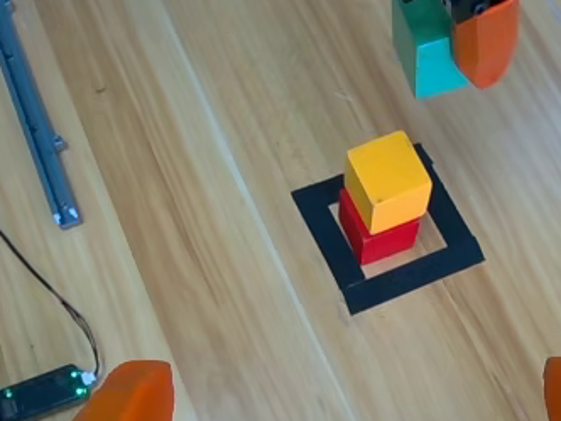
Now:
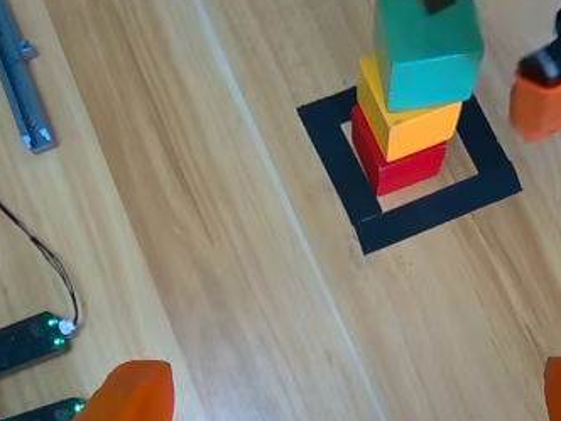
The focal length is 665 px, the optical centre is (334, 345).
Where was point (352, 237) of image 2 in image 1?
[340, 300]
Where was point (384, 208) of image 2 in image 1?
[367, 276]
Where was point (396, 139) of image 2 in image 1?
[378, 215]
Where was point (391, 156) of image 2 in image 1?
[373, 229]
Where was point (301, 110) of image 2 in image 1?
[294, 194]
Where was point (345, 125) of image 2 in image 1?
[333, 206]
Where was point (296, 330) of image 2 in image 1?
[292, 380]
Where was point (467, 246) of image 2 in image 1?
[439, 306]
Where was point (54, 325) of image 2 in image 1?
[77, 376]
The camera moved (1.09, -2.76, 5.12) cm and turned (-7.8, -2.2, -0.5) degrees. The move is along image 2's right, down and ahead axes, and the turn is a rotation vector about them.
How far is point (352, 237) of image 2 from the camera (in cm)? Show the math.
Same point in image 1: (340, 300)
Lens distortion: small
Without the rotation = (340, 300) rotated by (7.8, 2.2, 0.5) degrees = (367, 208)
Parallax in y = 208 - 237 = -29 px
Pixels from centre = 208 - 345 = -137 px
Depth = (focal length * move down - pixels from centre * move ahead) / parallax = (665 * (-2.76) - (-137) * 5.12) / (-29) = (-1835.4 - (-701.44)) / (-29) = -1133.96 / (-29) = 39.1 cm
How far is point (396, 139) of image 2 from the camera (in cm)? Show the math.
Same point in image 1: (378, 215)
Lens distortion: small
Without the rotation = (378, 215) rotated by (7.8, 2.2, 0.5) degrees = (407, 118)
Parallax in y = 118 - 139 = -21 px
Pixels from centre = 118 - 345 = -227 px
Depth = (focal length * move down - pixels from centre * move ahead) / parallax = (665 * (-2.76) - (-227) * 5.12) / (-21) = (-1835.4 - (-1162.24)) / (-21) = -673.16 / (-21) = 32.1 cm
